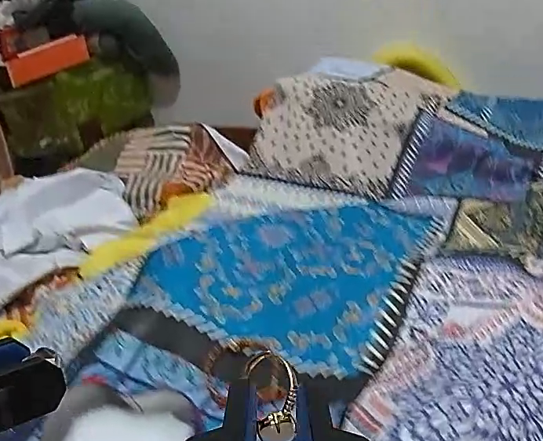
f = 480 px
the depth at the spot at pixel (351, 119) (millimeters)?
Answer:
About 685 millimetres
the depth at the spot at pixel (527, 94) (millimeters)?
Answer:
About 1323 millimetres
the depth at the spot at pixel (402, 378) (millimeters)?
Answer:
About 280 millimetres
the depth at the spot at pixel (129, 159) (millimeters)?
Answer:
About 1175 millimetres
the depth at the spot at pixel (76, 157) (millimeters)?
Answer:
About 1585 millimetres
